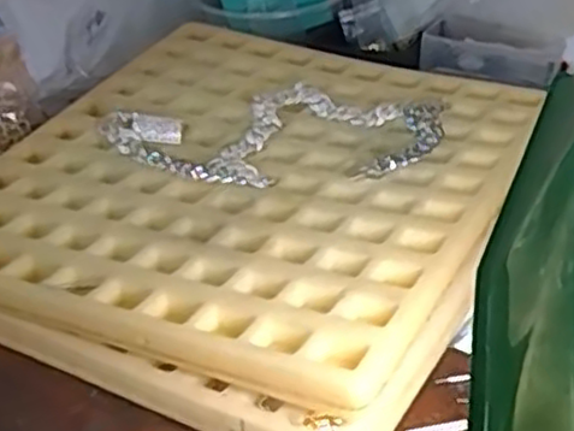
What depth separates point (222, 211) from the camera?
39.2cm

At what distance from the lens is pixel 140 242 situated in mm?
380

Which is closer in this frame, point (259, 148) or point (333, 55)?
point (259, 148)

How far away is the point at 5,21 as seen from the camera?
49.4cm

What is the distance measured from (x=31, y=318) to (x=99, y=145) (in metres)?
0.124

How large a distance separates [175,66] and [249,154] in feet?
0.392

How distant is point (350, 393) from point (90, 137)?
0.247 meters

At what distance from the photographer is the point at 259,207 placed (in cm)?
39.1

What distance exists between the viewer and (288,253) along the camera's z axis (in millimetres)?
356

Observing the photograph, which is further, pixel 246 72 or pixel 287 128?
pixel 246 72

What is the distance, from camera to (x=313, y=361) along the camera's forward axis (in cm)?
29.4

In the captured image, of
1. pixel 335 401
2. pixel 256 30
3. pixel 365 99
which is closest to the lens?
pixel 335 401

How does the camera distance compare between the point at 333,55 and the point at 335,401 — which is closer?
the point at 335,401

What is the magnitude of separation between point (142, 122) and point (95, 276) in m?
0.122

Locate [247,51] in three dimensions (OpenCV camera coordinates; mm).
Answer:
(-25, -108, 535)

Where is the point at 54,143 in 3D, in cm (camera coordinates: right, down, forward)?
(-12.7, -4.0, 46.4)

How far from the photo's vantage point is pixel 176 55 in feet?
1.750

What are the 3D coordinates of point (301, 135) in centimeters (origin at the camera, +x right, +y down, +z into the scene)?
(0.8, -4.4, 44.7)

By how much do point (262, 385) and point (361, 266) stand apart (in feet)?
0.224

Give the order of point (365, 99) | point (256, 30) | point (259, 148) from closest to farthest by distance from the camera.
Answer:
point (259, 148), point (365, 99), point (256, 30)

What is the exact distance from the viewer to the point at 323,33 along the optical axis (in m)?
0.580

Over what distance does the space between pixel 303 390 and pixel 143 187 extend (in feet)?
0.543

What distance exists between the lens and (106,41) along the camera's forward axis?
557mm
